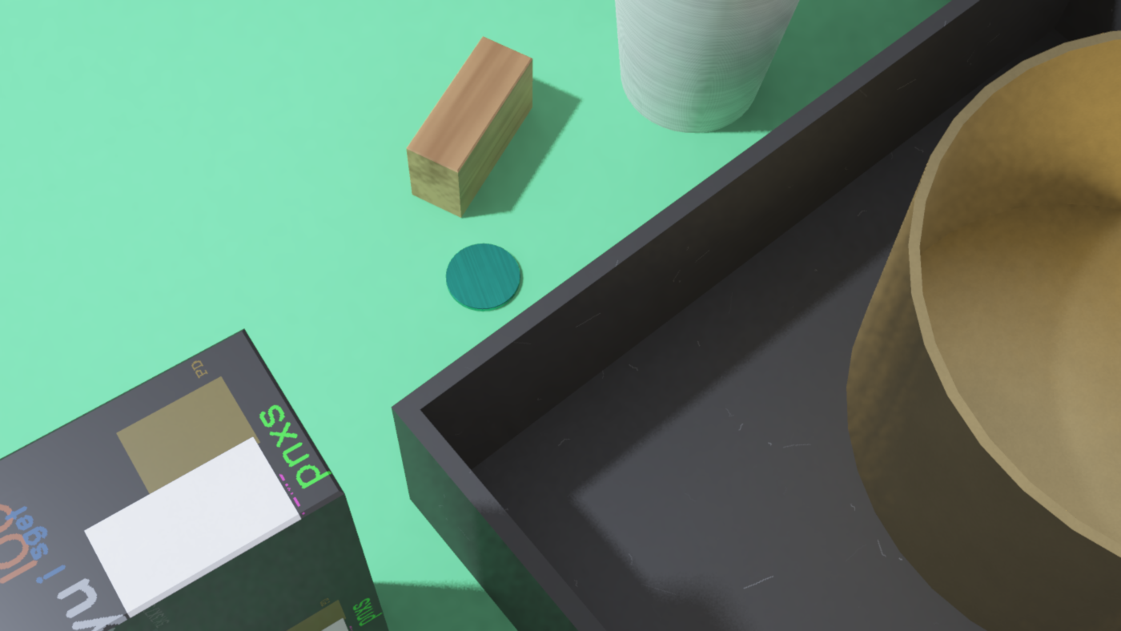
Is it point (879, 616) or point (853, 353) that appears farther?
point (853, 353)

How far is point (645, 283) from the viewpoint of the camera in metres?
0.440

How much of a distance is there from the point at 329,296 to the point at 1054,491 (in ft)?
0.793

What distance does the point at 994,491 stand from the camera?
37.4 centimetres

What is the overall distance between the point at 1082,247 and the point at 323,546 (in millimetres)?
314

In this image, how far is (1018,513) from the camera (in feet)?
1.218

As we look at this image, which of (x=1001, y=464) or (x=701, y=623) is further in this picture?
(x=701, y=623)

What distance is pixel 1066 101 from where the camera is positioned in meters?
0.446

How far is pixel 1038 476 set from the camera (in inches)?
18.10

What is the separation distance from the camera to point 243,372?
0.923 feet

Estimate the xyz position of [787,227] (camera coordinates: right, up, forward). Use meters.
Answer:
(0.077, 0.030, 0.498)

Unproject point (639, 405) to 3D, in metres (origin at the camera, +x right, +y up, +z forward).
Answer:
(0.025, -0.029, 0.471)

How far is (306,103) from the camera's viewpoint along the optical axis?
0.523 meters

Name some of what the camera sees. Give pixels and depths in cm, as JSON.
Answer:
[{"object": "coin", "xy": [483, 277], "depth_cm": 49.1}]

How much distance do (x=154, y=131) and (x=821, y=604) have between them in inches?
10.97

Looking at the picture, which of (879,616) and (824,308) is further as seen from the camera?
(824,308)

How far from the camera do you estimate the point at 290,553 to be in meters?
0.281

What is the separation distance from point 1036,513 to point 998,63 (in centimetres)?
21.7
